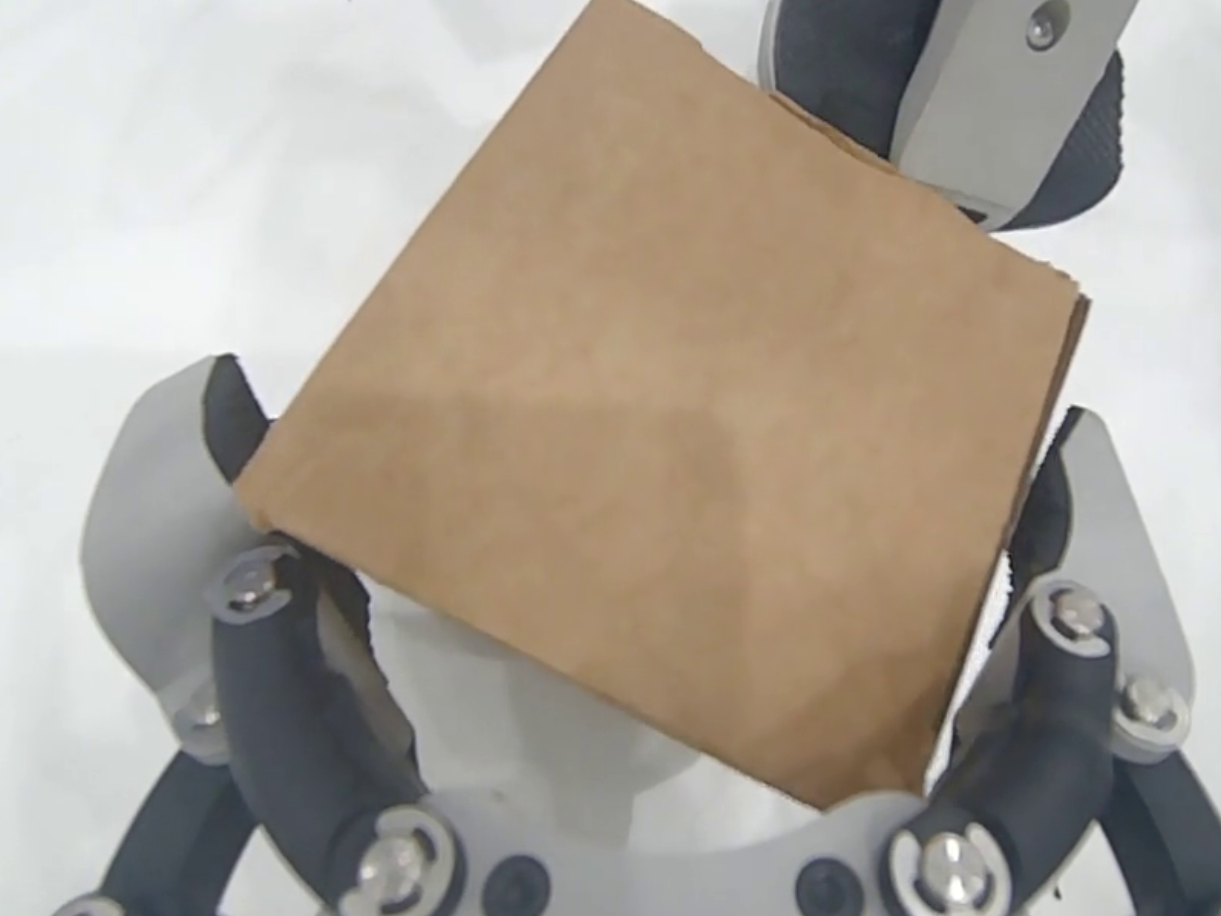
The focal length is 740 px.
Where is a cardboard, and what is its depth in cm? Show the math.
Pixel: (696, 406)
Edge pixels: (408, 245), (1001, 546)
Size in the image = √((1001 − 408)² + (546 − 245)²) = 665 px
True size ≈ 8.5 cm
Distance from the camera = focal length × true size / size in the image = 740 × 8.5 / 665 = 9.5 cm
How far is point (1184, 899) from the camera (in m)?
0.067
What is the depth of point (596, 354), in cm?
9.0
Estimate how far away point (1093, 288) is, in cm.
21.4
